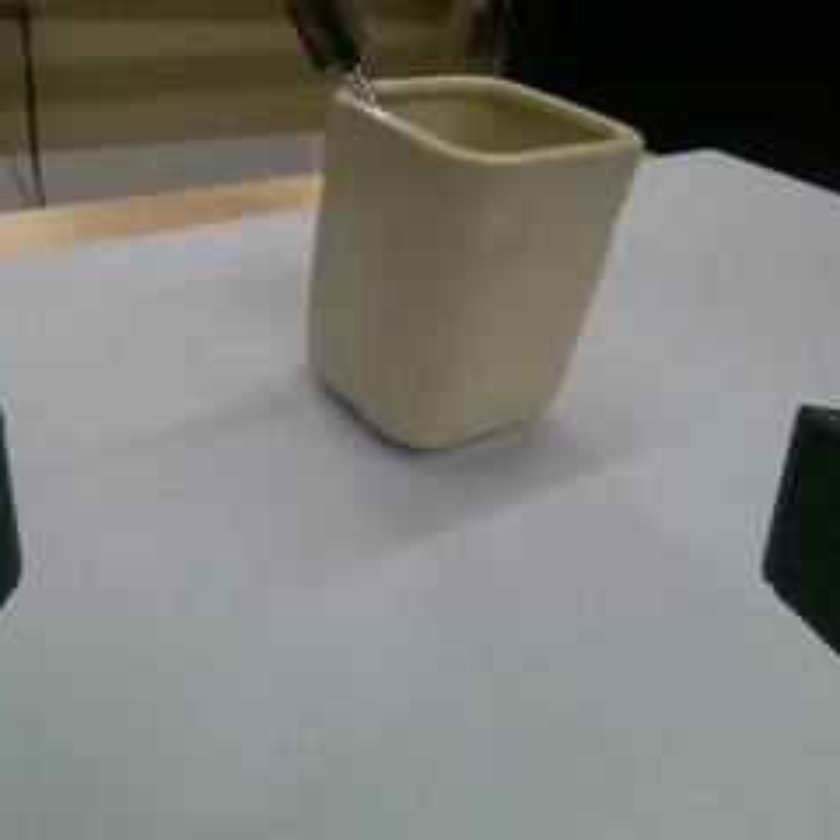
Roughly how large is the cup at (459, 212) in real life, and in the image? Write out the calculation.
Physical size ≈ 13.5 cm
Opposite edges: (389, 431), (501, 81)
Size in pixels = √((501 - 389)² + (431 - 81)²) = 367 px
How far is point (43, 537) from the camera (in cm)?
22.7
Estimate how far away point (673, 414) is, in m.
0.314
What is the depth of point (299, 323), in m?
0.343
